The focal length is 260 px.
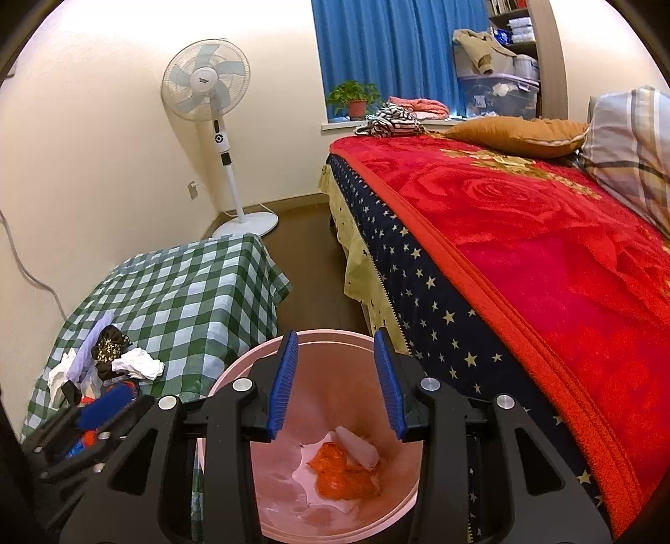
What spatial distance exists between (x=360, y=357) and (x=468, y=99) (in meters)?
2.468

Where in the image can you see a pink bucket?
(235, 376)

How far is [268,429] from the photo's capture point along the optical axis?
63 millimetres

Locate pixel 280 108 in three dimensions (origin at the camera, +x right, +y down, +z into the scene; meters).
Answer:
(-0.306, -0.956, 1.229)

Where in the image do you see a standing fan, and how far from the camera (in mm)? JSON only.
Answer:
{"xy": [218, 125], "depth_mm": 1049}

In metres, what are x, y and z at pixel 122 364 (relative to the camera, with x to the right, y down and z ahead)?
(-0.287, 0.122, 0.246)

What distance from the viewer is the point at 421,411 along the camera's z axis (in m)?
0.067

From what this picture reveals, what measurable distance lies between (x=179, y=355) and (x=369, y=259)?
0.317 m

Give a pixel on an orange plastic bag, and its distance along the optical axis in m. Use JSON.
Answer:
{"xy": [341, 468], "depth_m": 0.355}

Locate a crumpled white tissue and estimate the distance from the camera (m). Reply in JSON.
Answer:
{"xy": [138, 364], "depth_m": 0.253}

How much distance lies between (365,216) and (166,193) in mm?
987

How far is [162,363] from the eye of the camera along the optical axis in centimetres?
26.5

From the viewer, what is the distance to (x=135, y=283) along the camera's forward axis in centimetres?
47.6

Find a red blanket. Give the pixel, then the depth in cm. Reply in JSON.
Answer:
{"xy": [544, 250], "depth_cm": 16.6}

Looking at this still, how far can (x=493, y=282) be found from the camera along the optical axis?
0.161 meters

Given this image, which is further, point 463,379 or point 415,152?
point 415,152

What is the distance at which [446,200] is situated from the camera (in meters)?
0.271

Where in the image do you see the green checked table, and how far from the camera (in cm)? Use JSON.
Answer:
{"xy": [188, 293], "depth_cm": 39.7}

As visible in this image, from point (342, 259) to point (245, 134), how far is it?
0.945 metres

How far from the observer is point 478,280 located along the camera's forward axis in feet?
0.556

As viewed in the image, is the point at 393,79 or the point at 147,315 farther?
the point at 393,79

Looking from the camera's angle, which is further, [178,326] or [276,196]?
[276,196]

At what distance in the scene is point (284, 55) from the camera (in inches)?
40.99
